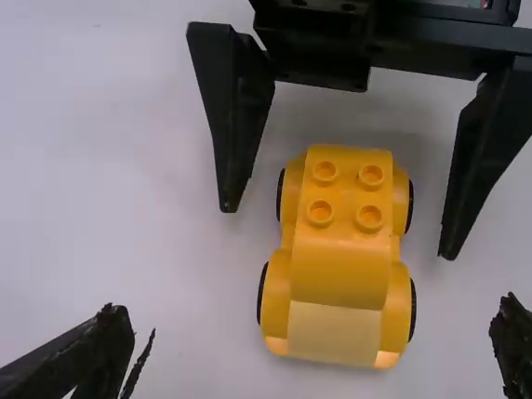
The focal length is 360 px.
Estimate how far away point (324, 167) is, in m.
0.134
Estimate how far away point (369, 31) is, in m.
0.129
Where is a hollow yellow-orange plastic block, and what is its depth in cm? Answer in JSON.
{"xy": [338, 299], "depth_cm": 12.2}
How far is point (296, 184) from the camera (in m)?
0.147
